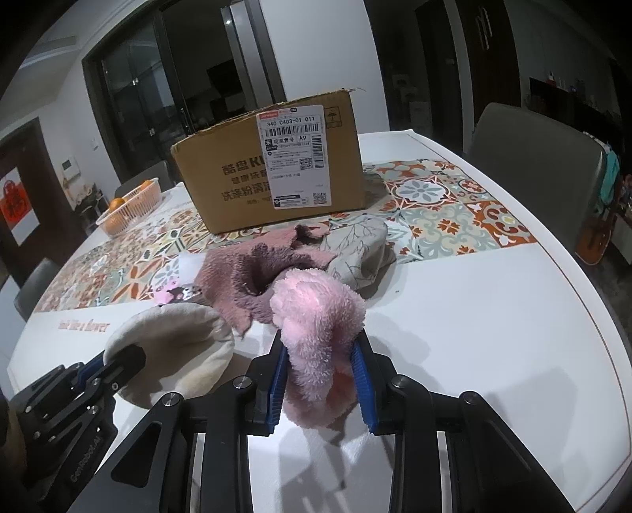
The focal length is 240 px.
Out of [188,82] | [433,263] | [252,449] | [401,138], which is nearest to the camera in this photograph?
[252,449]

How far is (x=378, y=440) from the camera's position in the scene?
116 mm

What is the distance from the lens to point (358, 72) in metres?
1.05

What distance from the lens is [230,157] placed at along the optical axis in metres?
0.25

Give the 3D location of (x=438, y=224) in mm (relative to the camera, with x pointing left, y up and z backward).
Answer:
(-135, 54, -250)

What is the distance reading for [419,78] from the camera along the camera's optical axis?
94.80 inches

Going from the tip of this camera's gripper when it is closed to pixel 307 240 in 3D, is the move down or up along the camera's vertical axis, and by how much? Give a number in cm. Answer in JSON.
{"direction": "up", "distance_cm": 6.7}

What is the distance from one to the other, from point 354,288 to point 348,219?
13.4cm

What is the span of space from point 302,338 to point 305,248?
0.12 meters

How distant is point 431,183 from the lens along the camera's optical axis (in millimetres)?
326

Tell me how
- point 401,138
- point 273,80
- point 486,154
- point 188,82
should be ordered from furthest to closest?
1. point 188,82
2. point 273,80
3. point 401,138
4. point 486,154

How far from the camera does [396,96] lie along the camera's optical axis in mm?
2784

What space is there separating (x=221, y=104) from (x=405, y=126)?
2.77 metres

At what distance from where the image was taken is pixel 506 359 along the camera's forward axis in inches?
4.98

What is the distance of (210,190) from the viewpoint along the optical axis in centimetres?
28.5

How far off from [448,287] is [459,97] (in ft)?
9.46

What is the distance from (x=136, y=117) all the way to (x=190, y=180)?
1928 millimetres

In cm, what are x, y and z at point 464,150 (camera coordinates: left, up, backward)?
(-165.4, 138.3, -217.3)

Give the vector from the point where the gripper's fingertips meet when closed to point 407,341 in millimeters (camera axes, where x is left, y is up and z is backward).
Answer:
(-61, -13, -32)

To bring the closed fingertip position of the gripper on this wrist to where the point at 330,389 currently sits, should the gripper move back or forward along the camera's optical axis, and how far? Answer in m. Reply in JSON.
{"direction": "back", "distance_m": 0.021}

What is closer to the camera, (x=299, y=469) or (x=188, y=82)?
(x=299, y=469)

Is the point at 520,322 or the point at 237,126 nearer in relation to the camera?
the point at 520,322

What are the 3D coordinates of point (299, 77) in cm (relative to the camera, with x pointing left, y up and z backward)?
(11.9, 114.0, -108.9)

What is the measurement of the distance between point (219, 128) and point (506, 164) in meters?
0.48

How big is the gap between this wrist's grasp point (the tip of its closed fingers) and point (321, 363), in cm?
3.4

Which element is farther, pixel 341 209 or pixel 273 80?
pixel 273 80

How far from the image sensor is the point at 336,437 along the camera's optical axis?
0.402ft
